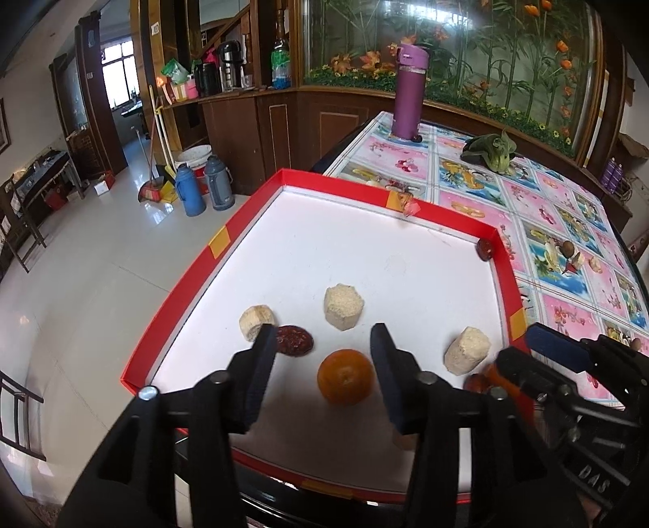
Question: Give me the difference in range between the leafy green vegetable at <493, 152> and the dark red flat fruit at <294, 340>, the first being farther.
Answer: 225 mm farther.

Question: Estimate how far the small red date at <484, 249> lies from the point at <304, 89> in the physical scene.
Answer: Best guess: 1347 mm.

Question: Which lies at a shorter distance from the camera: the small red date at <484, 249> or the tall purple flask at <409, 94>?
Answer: The small red date is closest.

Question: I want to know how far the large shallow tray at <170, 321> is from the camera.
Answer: I'd estimate 151 mm.

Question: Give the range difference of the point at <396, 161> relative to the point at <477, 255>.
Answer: The point at <396, 161> sits 153 mm further back.

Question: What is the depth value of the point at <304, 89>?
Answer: 1123 mm.

